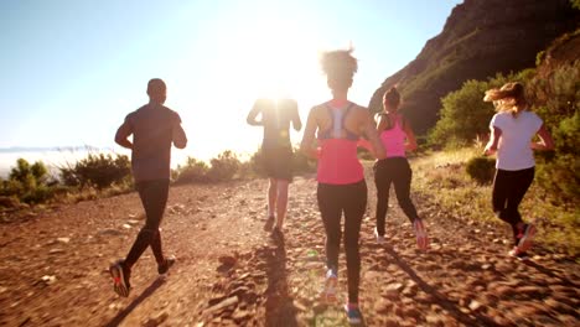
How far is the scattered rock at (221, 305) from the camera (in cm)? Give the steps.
Opposite edges: (205, 312), (237, 297)
Physical size: about 32.8 cm
Size in pixels = sqrt((237 - 205)^2 + (312 - 297)^2) = 35 px
Focal length: about 340 px
Depth = focal length * physical size / size in pixels = 340 * 32.8 / 35 = 318.6 cm
